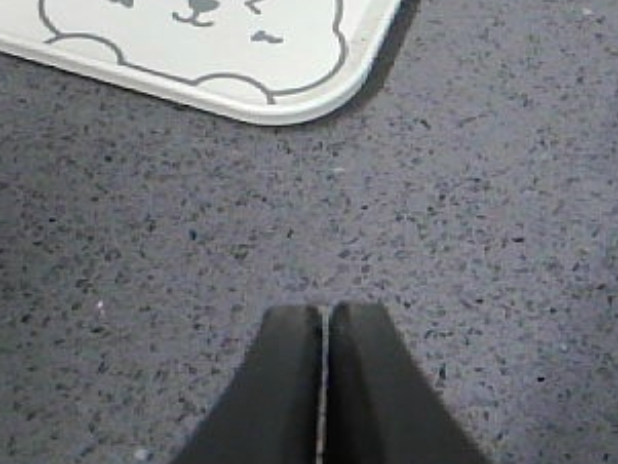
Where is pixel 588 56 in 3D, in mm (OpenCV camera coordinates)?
(99, -62, 356)

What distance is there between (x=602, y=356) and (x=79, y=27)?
206 mm

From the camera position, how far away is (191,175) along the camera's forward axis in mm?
319

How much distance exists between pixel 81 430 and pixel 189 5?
165 mm

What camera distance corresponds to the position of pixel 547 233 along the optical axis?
309 mm

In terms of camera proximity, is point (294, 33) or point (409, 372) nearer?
point (409, 372)

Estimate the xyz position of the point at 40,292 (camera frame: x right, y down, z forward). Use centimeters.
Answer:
(-7.6, 1.7, 29.2)

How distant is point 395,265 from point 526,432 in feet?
0.196

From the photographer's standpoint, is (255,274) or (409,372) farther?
(255,274)

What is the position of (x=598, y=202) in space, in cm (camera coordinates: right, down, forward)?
(9.0, -0.9, 31.6)

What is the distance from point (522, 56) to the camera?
35.5 centimetres

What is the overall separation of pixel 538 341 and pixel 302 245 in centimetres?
7.3

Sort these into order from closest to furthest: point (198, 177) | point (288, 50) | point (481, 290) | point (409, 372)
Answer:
1. point (409, 372)
2. point (481, 290)
3. point (198, 177)
4. point (288, 50)

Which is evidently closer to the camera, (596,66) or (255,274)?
(255,274)

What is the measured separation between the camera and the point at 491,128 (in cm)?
33.5

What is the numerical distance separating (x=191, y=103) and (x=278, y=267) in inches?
2.63

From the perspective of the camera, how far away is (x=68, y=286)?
0.293 metres

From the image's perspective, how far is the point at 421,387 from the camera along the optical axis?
9.8cm

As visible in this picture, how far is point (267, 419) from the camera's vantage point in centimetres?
9.1

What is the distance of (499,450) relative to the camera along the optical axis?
268 mm

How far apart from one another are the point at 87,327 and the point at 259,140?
0.083 m

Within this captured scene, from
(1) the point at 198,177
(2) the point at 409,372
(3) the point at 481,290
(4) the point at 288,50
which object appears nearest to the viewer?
(2) the point at 409,372

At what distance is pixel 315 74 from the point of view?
13.57 inches
